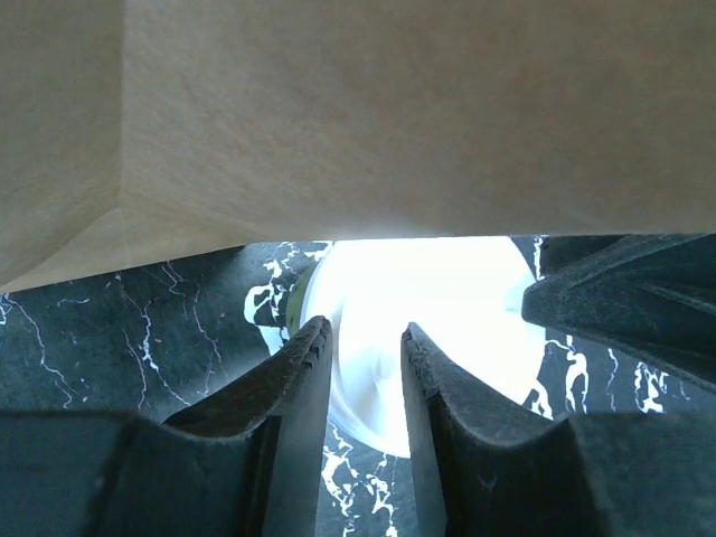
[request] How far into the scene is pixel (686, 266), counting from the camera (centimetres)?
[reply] 12.2 cm
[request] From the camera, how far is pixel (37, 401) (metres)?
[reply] 0.224 m
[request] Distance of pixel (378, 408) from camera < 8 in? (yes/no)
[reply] Yes
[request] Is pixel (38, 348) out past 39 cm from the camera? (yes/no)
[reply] No
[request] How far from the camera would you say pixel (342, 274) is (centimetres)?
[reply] 15.4 cm
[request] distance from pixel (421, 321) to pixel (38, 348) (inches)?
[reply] 7.2 in
